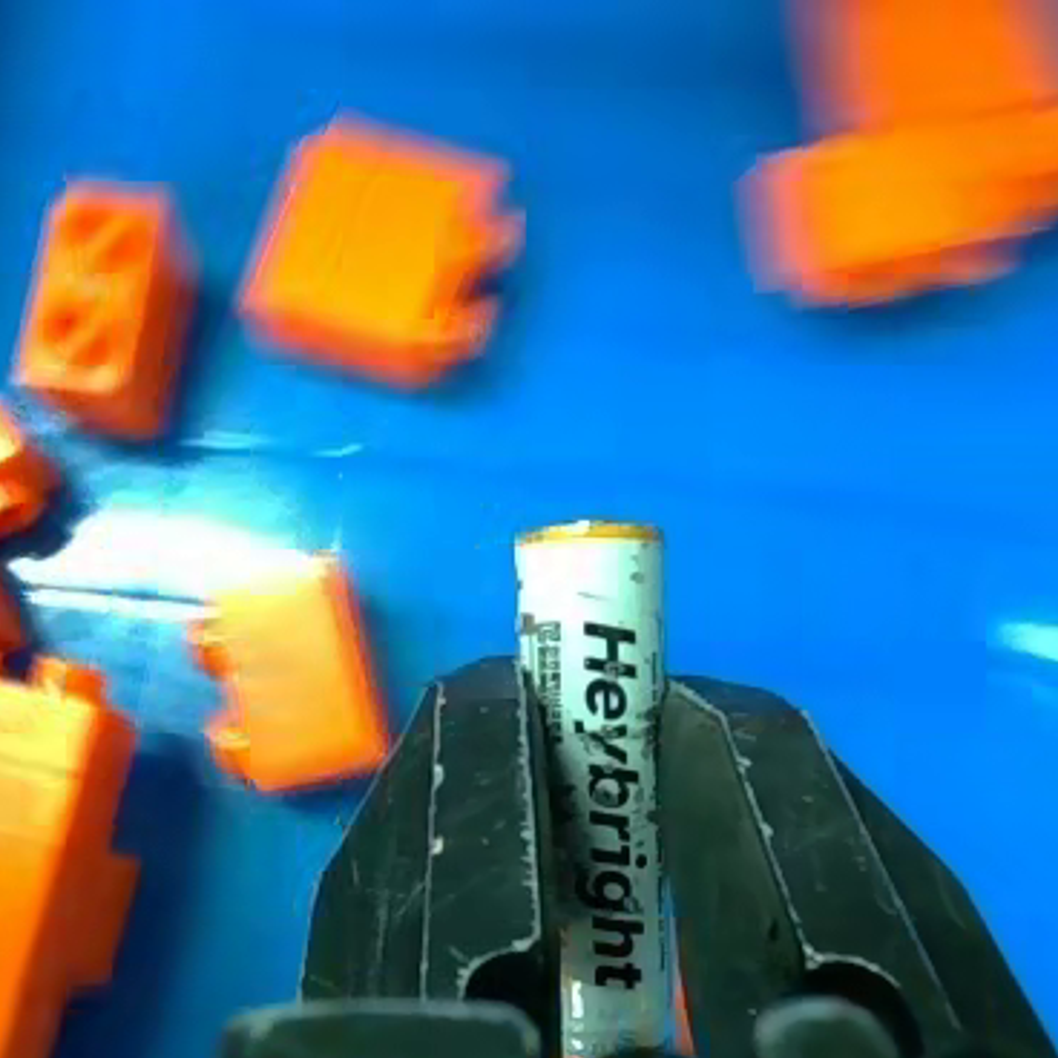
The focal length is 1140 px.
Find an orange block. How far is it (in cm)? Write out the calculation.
Pixel: (113, 271)
Opposite edges: (33, 292), (188, 323)
Size in pixels = √((188 − 33)² + (323 − 292)²) = 158 px
Physical size ≈ 2.3 cm
Distance = focal length × physical size / size in pixels = 1140 × 2.3 / 158 = 16.6 cm
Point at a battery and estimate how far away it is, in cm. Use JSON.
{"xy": [593, 636], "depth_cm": 10.4}
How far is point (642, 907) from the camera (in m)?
0.105
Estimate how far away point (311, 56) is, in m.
0.190
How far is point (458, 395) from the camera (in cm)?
17.8
